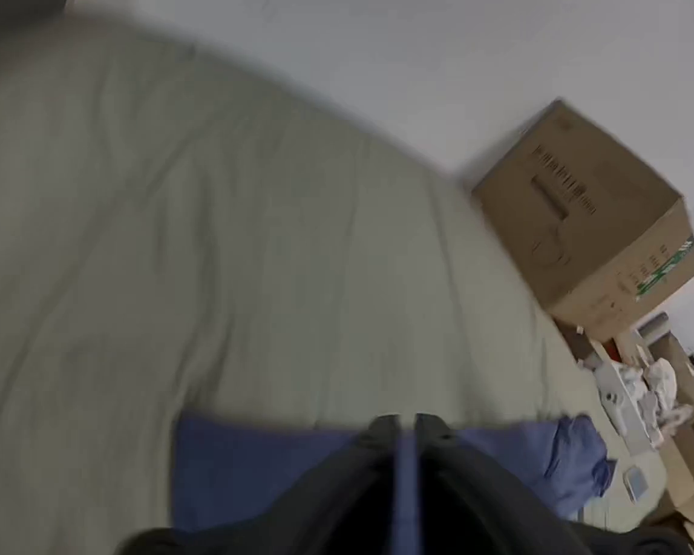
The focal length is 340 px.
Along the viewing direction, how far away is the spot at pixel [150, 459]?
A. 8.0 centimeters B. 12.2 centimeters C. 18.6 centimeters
C
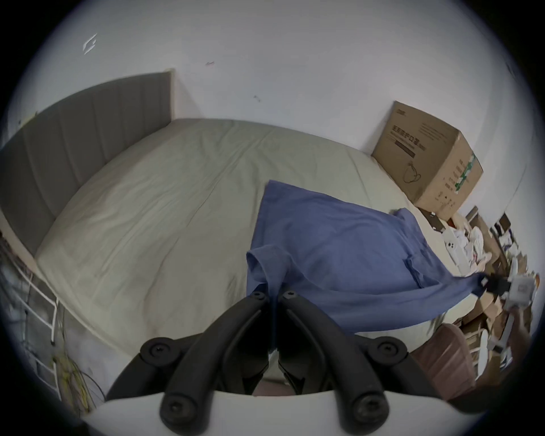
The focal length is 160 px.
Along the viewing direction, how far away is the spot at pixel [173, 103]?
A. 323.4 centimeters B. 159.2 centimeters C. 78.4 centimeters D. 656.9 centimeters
C
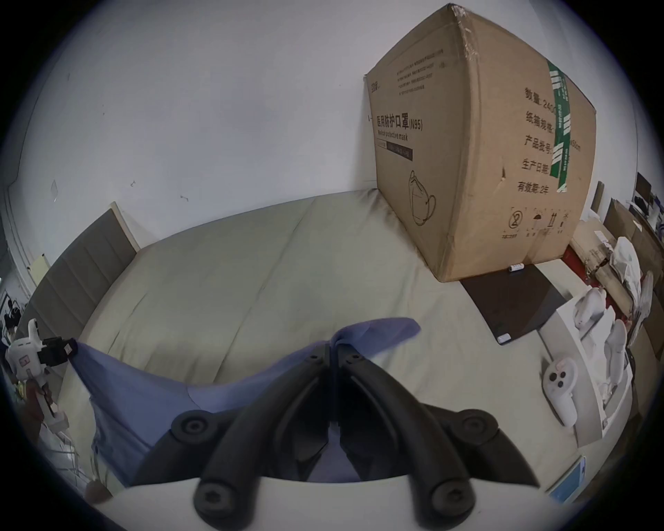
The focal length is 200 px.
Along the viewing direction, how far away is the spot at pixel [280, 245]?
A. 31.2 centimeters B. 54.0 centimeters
B
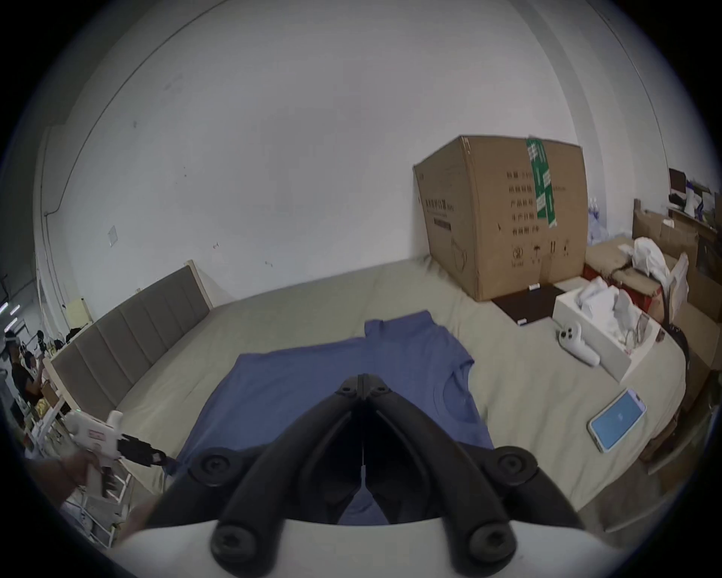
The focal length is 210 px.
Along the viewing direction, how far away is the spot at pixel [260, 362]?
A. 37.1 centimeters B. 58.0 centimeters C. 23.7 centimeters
B
